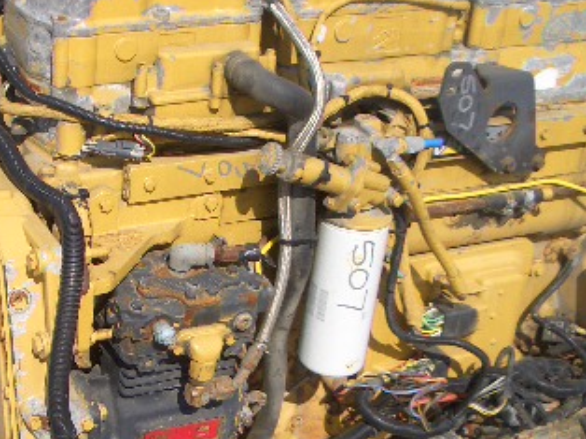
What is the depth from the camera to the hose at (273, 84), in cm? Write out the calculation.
Edges: (223, 63), (309, 114)
Real span parallel to the image plane: about 14.0 cm
Apparent span = sqrt((309 - 223)^2 + (114 - 63)^2) = 100 px
Focal length: about 1210 px
Distance from the camera = focal length * real span / apparent span = 1210 * 14.0 / 100 = 169.4 cm
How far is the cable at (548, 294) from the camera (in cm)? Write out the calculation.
Edges: (583, 251), (515, 331)
Real span parallel to the image plane: about 17.6 cm
Apparent span = sqrt((583 - 515)^2 + (331 - 251)^2) = 105 px
Distance from the camera = focal length * real span / apparent span = 1210 * 17.6 / 105 = 202.8 cm
